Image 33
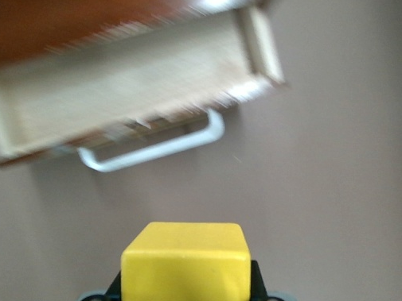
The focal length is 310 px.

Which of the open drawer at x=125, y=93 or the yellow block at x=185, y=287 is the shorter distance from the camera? yellow block
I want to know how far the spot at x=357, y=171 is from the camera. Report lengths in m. 0.545
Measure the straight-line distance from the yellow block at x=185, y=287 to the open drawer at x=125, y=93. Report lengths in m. 0.324
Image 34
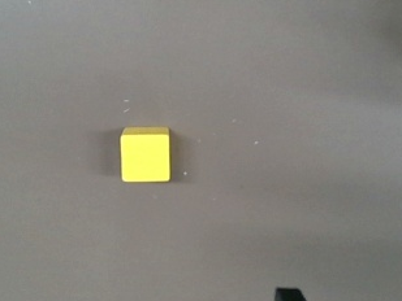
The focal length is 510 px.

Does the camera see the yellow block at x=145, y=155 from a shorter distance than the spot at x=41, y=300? yep
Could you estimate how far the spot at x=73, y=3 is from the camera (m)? 0.530
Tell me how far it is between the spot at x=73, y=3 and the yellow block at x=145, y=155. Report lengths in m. 0.184
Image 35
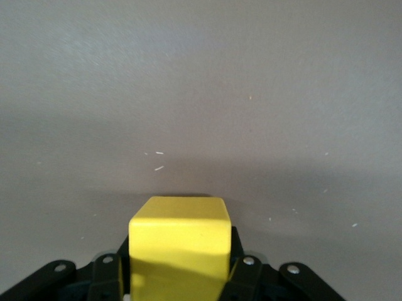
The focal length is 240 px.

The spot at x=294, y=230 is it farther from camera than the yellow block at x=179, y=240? yep
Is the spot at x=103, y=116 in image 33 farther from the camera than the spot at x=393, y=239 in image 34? nope
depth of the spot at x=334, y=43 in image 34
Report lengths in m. 0.548
